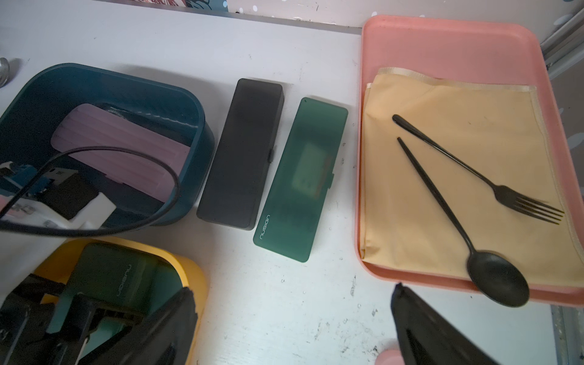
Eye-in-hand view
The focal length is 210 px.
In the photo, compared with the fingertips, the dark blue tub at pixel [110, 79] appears higher.
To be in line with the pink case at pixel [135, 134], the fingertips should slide 22cm to the left.
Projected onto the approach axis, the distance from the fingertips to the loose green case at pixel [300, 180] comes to 17cm.
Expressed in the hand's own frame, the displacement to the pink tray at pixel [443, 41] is 24cm to the right, 13cm up and 33cm forward.
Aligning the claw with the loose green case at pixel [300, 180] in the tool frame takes 1cm to the right and 3cm down.
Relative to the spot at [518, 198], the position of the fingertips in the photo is lower.
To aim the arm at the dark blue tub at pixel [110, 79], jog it 25cm to the left and 8cm up.
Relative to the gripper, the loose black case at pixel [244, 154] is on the left.
